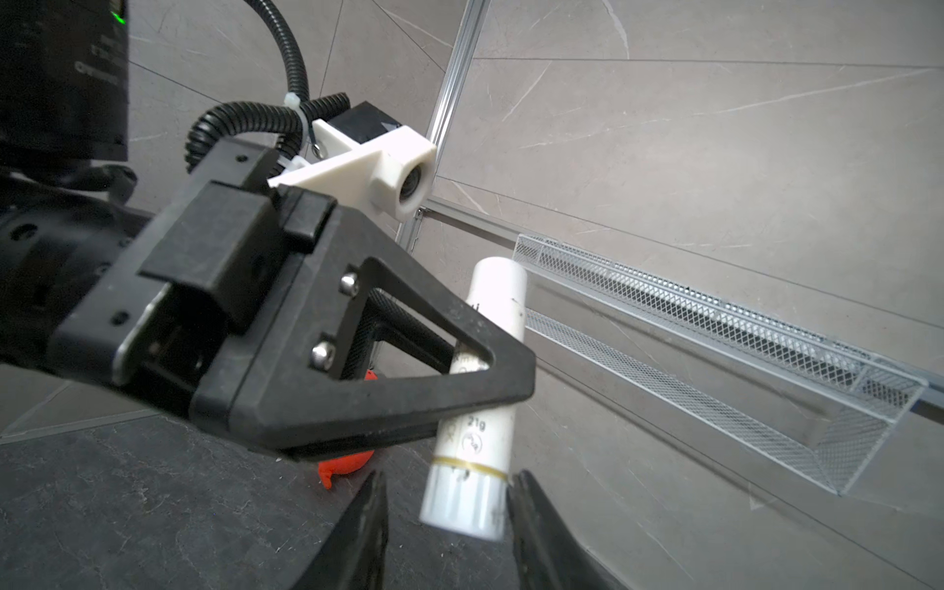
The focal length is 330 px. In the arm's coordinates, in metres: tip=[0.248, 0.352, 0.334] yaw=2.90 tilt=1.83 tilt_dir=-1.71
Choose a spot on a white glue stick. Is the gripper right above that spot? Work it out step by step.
White glue stick: pixel (463, 498)
Where the gripper would land: (447, 484)
Offset right in the image ≈ 0.006 m
Offset up in the image ≈ -0.002 m
Image right, in the arm's axes = (cos(yaw), sin(yaw)) = (cos(2.90), sin(2.90)) = (-0.971, 0.239)
Image up, in the arm's axes = (-sin(yaw), cos(yaw)) = (-0.239, -0.971)
Move = offset right × image right + offset up × image up = 0.006 × (-0.971, 0.239) + (-0.002) × (-0.239, -0.971) = (-0.005, 0.003) m
Target = tip + move = (0.248, 0.352) + (-0.005, 0.003) = (0.243, 0.355) m
Distance to move = √((-0.005)² + 0.003²) = 0.006 m
Lined up (within 0.02 m)? 0.006 < 0.02, so yes
